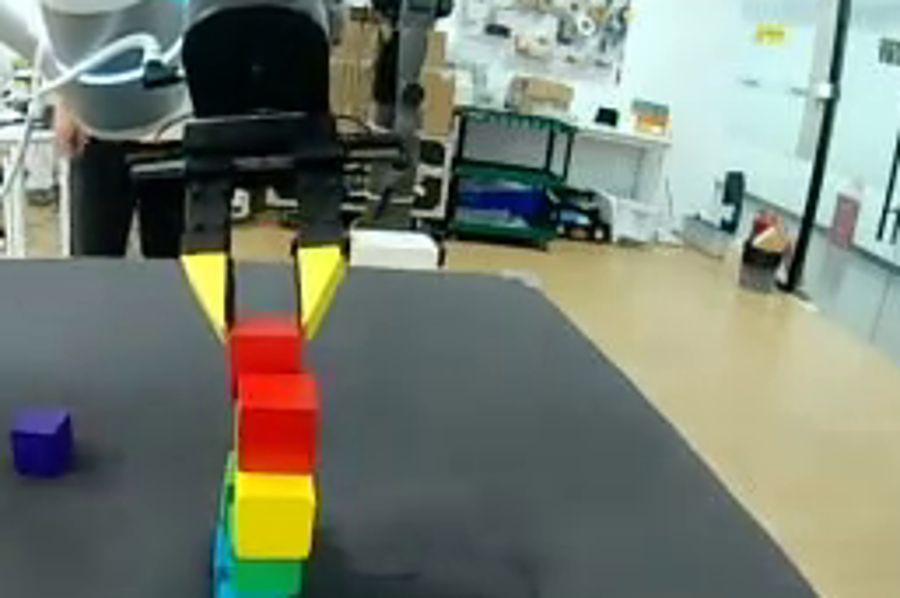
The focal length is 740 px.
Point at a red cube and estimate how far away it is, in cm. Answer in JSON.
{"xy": [274, 414], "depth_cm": 27.7}
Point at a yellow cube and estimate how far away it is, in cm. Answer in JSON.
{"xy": [274, 508], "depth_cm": 28.0}
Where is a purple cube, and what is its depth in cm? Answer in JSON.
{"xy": [43, 431], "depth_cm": 40.7}
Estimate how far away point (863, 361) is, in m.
3.047
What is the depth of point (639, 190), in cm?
466.1
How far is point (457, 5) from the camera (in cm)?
408.2
